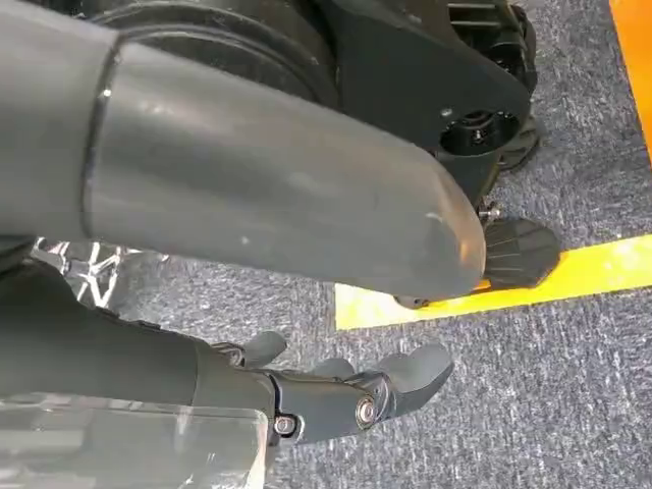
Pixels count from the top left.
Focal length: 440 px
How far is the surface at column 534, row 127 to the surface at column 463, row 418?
~420 mm
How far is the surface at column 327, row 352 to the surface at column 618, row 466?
~425 mm
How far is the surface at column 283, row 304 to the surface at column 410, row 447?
~345 mm
